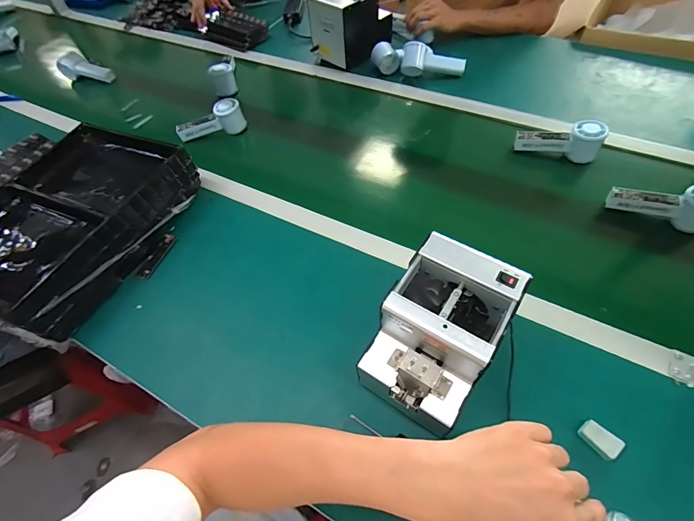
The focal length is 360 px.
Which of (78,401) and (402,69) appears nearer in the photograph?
(402,69)

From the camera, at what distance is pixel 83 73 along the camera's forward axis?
0.999 meters

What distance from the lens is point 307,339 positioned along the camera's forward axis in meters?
0.532

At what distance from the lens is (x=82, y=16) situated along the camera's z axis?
1.262 m

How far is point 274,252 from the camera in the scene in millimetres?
625

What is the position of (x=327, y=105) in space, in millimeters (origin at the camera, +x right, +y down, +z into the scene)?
(-60, -479, 1115)

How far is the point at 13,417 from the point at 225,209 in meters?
1.126

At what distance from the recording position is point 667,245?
649 millimetres

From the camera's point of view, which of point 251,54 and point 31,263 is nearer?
point 31,263

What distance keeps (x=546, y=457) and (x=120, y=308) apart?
61.2 cm

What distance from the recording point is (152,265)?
63.3 cm

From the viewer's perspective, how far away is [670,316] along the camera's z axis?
83.9 centimetres

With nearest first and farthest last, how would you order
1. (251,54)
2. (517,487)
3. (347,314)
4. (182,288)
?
(517,487) < (347,314) < (182,288) < (251,54)

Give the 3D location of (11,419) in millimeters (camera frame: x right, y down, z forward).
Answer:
(-1068, 507, 1148)

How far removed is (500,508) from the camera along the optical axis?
257 mm

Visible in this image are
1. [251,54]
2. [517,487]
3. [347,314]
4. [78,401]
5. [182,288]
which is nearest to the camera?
[517,487]

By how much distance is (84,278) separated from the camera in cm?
55.6

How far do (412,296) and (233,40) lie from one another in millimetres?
1106

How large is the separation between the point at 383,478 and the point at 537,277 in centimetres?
93.2

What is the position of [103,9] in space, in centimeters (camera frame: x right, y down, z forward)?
(-86.7, -89.6, 128.5)

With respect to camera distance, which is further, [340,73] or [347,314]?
[340,73]

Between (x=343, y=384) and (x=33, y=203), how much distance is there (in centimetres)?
66.3

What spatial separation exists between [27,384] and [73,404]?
496 mm
